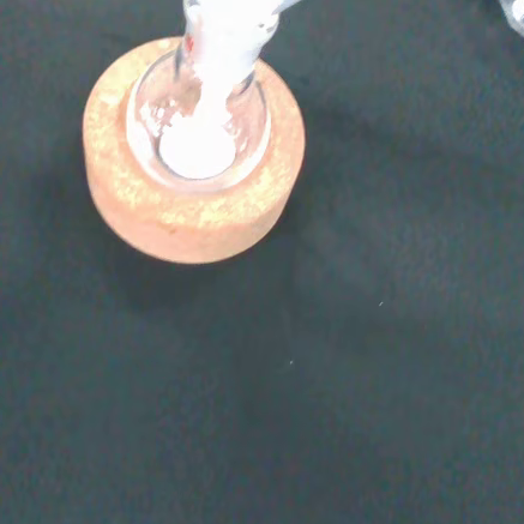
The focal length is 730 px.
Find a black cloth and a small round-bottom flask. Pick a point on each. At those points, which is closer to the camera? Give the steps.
Black cloth: at (380, 389), depth ≈ 26.4 cm
Small round-bottom flask: at (197, 112), depth ≈ 23.5 cm
Comparison: 23.5 < 26.4
Answer: small round-bottom flask
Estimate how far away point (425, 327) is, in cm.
27.5
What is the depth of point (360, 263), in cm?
28.1
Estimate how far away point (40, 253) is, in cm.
26.3
